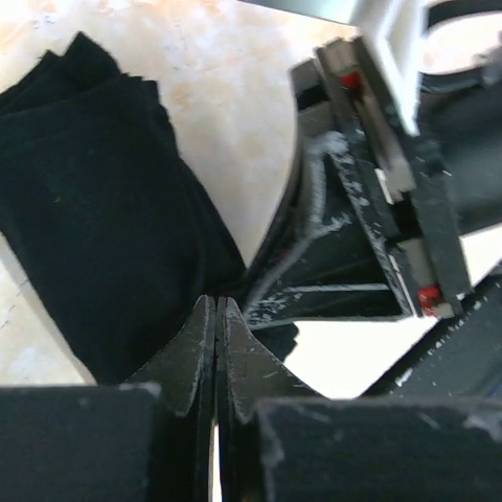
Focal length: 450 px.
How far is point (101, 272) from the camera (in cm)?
21.4
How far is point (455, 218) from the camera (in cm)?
13.9
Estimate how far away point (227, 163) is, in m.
0.254
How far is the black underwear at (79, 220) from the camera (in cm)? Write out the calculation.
Actual size ≈ 9.2 cm
Edge pixels: (20, 263), (177, 151)
Size in the image = √((177 - 20)² + (263 - 151)²) = 193 px
Depth = focal length · actual size / size in the image = 450 · 9.2 / 193 = 21.5 cm
